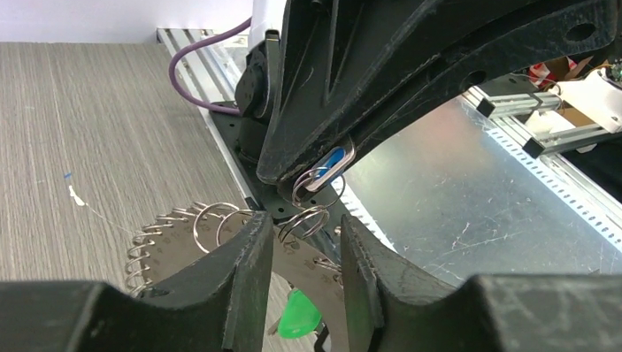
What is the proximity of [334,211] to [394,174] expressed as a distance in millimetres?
124

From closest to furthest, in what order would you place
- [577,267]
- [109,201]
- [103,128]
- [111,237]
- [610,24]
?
[610,24], [111,237], [109,201], [103,128], [577,267]

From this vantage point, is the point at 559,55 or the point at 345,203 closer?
the point at 559,55

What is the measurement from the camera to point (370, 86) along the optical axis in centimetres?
12.0

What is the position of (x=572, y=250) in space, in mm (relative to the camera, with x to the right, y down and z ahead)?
(345, 99, 500)

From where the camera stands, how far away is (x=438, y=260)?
0.420 m

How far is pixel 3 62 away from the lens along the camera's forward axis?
45.3 cm

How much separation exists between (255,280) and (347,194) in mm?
365

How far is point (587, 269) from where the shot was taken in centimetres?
48.1

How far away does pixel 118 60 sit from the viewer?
0.521 meters

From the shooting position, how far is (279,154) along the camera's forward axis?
138mm

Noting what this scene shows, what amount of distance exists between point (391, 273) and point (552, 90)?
0.935 metres

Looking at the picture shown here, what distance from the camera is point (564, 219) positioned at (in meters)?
0.545

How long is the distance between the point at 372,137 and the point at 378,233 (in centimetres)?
30.6

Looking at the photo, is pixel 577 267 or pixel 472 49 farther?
pixel 577 267

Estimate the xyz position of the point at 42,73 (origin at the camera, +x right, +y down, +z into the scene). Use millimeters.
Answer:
(-326, -124, 460)

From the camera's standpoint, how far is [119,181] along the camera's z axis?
0.379 metres

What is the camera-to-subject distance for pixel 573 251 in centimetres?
49.8

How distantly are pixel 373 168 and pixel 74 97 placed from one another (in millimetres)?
375

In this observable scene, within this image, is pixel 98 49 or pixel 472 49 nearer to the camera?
pixel 472 49

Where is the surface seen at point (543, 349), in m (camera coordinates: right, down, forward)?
(0.019, 0.014, 0.031)

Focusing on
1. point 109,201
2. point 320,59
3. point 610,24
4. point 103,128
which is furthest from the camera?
point 103,128

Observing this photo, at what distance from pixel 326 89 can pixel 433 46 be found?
37 mm
